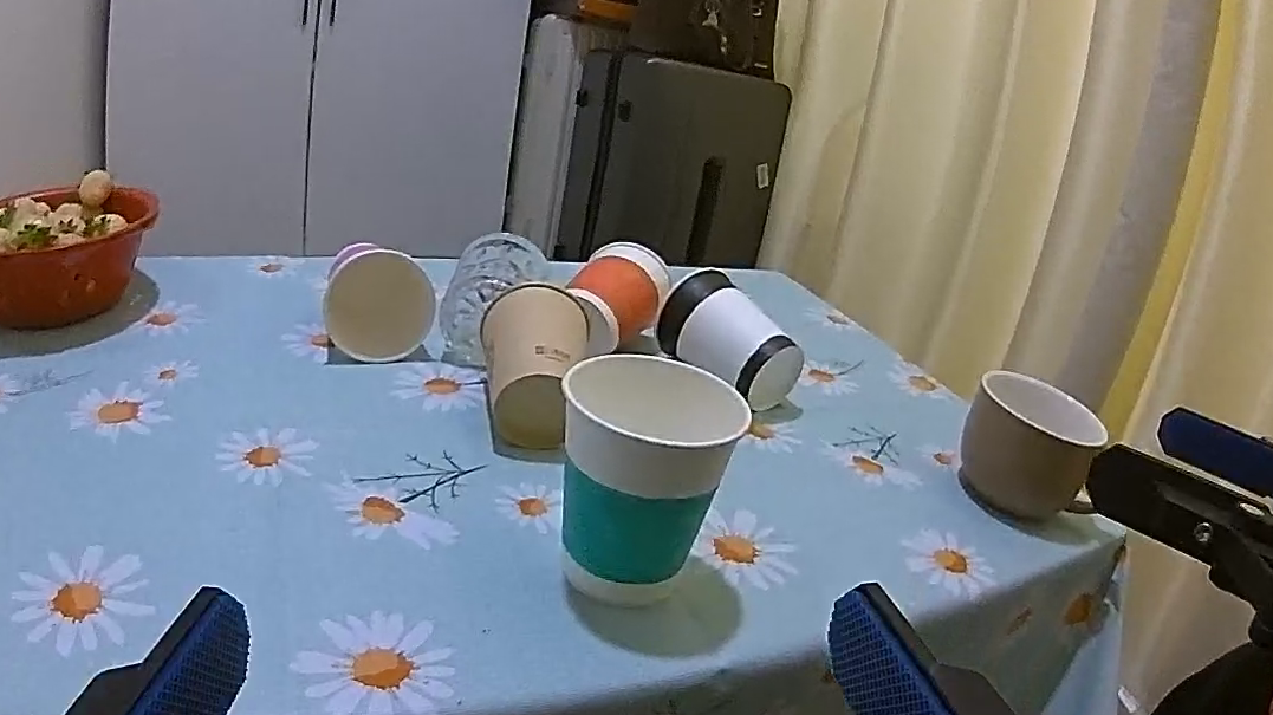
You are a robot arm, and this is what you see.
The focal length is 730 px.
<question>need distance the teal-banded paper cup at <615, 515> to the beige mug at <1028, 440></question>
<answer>28.2 cm.</answer>
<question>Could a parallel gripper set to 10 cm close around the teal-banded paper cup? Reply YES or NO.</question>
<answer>YES.</answer>
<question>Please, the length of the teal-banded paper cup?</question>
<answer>10.6 cm.</answer>
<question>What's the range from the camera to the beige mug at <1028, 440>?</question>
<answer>37.2 cm.</answer>
